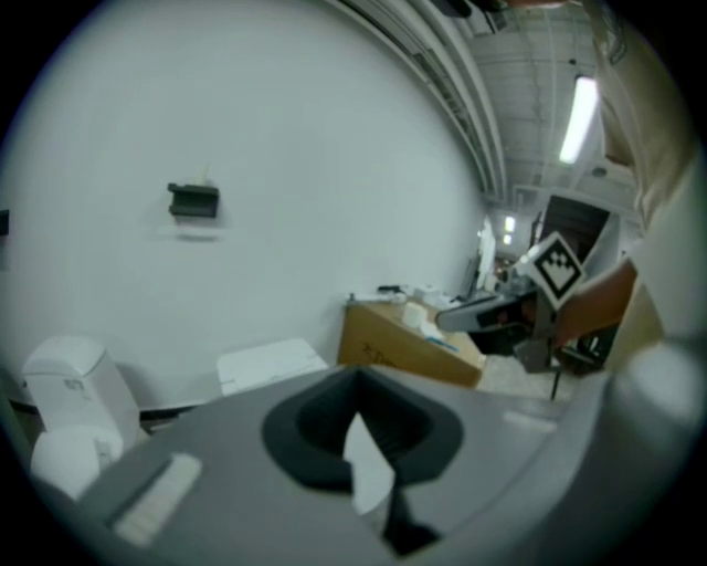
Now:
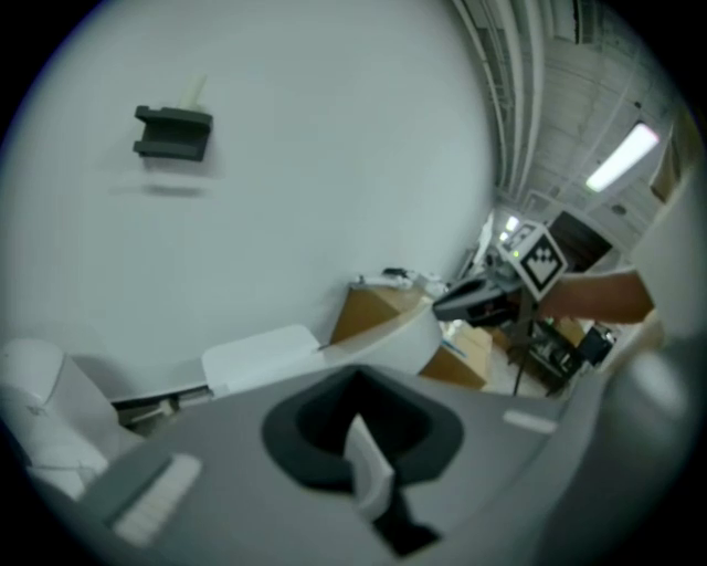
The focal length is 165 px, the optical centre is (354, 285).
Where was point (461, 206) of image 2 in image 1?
[447, 218]
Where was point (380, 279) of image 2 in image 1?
[373, 295]
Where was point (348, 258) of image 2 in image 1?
[339, 279]
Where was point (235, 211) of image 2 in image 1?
[243, 250]
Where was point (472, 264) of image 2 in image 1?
[478, 273]
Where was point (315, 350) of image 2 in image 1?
[313, 355]
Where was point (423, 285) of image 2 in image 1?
[421, 298]
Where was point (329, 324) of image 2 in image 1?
[333, 343]
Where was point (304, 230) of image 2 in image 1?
[296, 260]
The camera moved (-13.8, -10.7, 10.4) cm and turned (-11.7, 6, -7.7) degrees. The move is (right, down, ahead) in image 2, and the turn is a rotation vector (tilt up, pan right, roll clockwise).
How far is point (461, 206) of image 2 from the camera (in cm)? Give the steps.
In image 1: (447, 218)
Lens distortion: too large to triangulate
Depth by eye ≈ 147.1 cm
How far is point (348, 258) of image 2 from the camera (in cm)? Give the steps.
In image 1: (339, 279)
Lens distortion: small
Corrected for the turn = (339, 279) rotated by (11.7, -6, 7.7) degrees = (324, 241)
Parallax in x = 324 - 348 = -24 px
Pixels from centre = 324 - 354 = -30 px
Depth = (focal length * move right - pixels from centre * move ahead) / parallax = (165 * (-13.8) - (-30) * 10.4) / (-24) = (-2277 - (-312)) / (-24) = -1965 / (-24) = 81.9 cm
